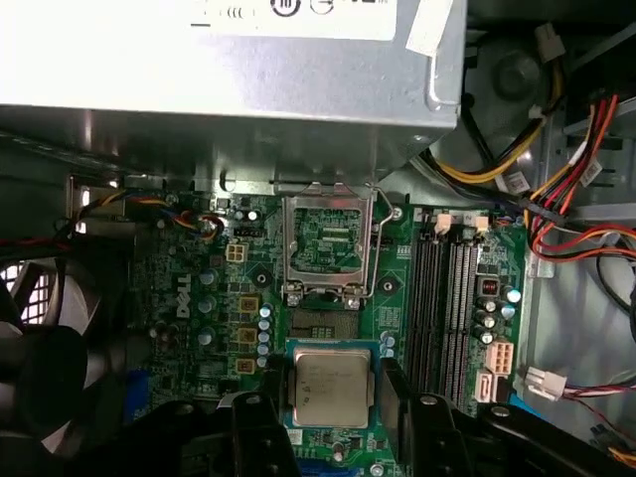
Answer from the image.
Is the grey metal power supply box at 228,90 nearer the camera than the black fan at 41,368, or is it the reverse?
the grey metal power supply box

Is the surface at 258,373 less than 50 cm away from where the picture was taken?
yes

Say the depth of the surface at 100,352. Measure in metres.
0.181 m

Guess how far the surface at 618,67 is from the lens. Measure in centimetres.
19.1 cm

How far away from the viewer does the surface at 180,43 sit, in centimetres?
8.9 cm

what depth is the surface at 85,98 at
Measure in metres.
0.090 m

